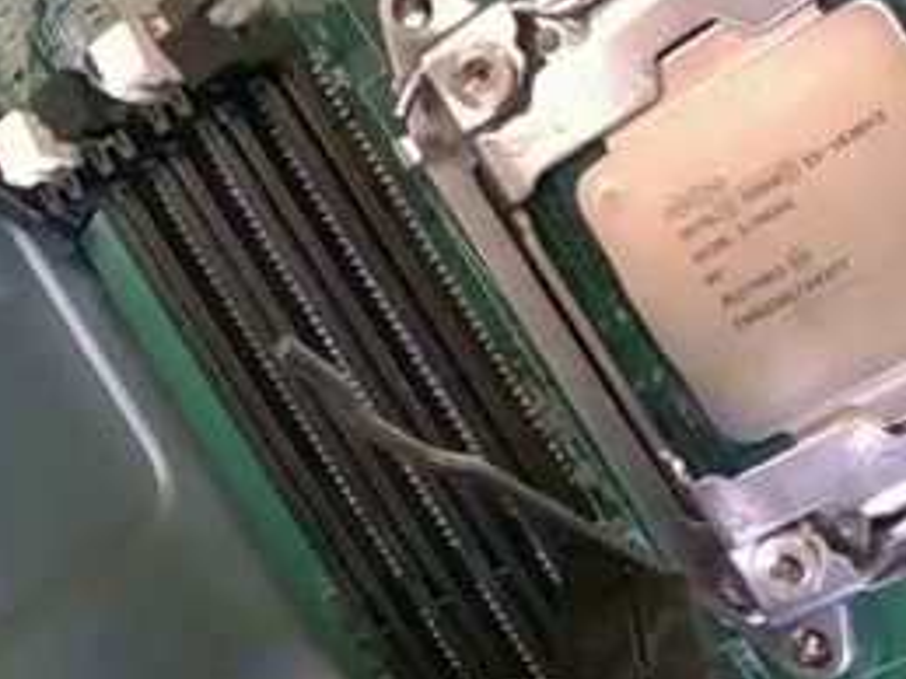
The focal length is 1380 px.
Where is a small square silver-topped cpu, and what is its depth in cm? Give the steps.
Position in the image: (809, 225)
Opposite edges: (718, 68), (891, 372)
Size in pixels = √((891 - 718)² + (372 - 68)²) = 350 px
Real size ≈ 4.0 cm
Distance = focal length · real size / size in pixels = 1380 · 4.0 / 350 = 15.8 cm
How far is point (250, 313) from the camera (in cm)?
18.9
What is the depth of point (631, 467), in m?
0.176
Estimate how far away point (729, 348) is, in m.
0.162
